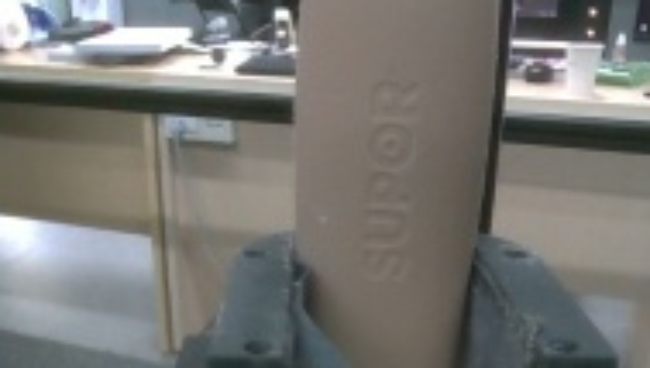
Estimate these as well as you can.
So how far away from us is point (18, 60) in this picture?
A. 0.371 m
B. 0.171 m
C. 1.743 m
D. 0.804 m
C
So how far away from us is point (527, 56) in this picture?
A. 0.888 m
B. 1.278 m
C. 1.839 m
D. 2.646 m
C
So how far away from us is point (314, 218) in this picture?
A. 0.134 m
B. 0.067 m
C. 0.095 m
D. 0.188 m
C
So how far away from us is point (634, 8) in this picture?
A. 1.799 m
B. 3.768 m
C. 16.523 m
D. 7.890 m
A
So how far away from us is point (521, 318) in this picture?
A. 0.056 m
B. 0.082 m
B
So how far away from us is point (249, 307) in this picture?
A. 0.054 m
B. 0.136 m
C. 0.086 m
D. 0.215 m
C
